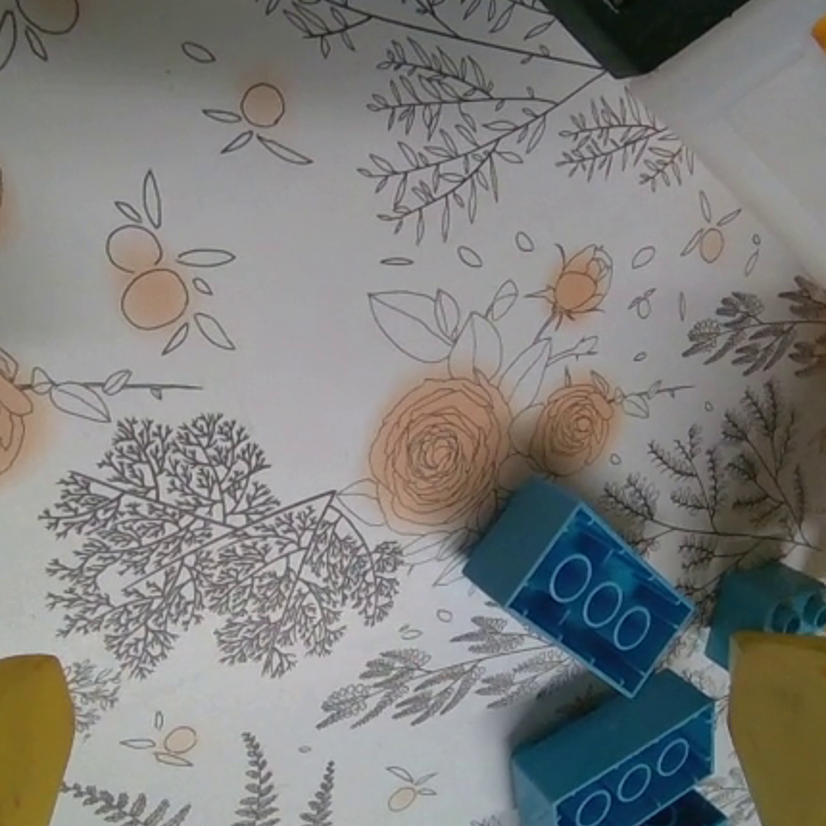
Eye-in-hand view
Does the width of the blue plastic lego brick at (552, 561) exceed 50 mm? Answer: no
